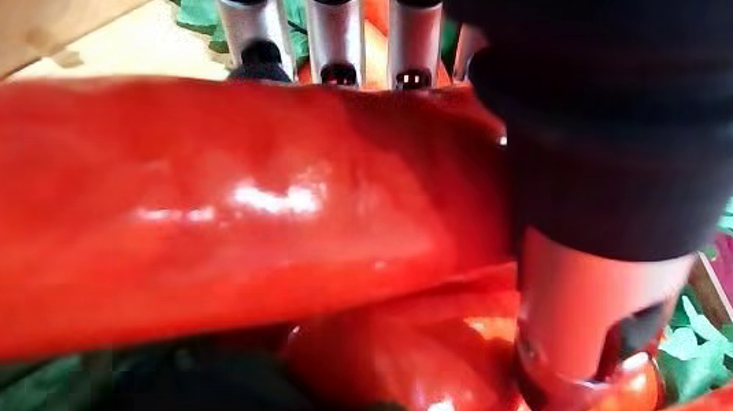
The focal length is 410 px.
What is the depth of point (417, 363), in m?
0.083
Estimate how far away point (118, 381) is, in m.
0.082
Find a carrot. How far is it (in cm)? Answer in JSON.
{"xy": [118, 211], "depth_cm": 6.5}
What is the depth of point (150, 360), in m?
0.085
